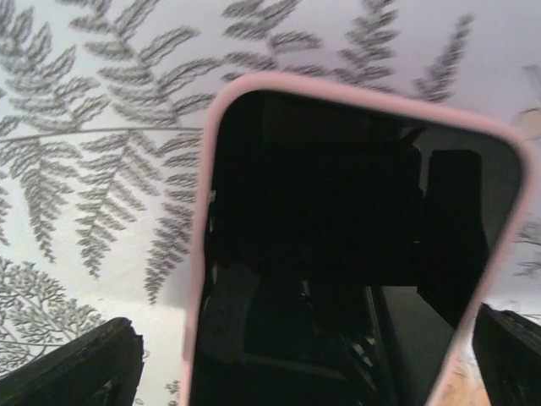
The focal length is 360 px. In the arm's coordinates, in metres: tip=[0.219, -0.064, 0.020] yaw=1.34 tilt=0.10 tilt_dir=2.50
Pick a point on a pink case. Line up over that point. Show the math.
Pink case: at (321, 89)
Where the gripper would land: (312, 307)
Offset right in the picture ≈ 0.002 m
Offset up in the picture ≈ 0.061 m
Picture right, in the arm's axes = (cos(yaw), sin(yaw)) = (cos(1.34), sin(1.34)) = (0.229, 0.973)
Picture up, in the arm's axes = (-sin(yaw), cos(yaw)) = (-0.973, 0.229)
Move = offset right · picture right + offset up · picture up = 0.002 · (0.229, 0.973) + 0.061 · (-0.973, 0.229) = (-0.059, 0.016) m
New position = tip + move = (0.219, -0.064) + (-0.059, 0.016) = (0.160, -0.048) m
Length of the move = √((-0.059)² + 0.016²) = 0.061 m
Lined up to begin with (within 0.02 m)? 0.061 ≥ 0.02, so no
